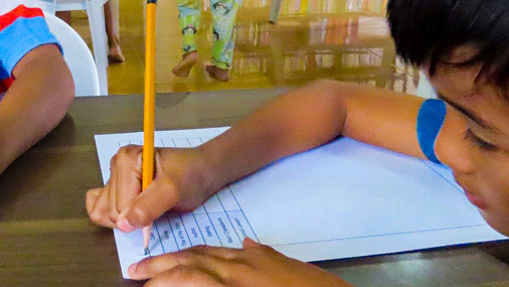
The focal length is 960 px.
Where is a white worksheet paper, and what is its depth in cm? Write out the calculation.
Position in the image: (315, 203)
Endpoints: (104, 179), (502, 237)
Size in pixels = sqrt((502 - 104)**2 + (237 - 179)**2) = 402 px
Actual size ~ 25.6 cm
Depth = focal length * actual size / size in pixels = 960 * 25.6 / 402 = 61.1 cm
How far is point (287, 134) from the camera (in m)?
0.678
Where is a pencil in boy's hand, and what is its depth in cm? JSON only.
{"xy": [149, 98], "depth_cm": 56.7}
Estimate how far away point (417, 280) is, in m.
0.542
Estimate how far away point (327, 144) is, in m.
0.704
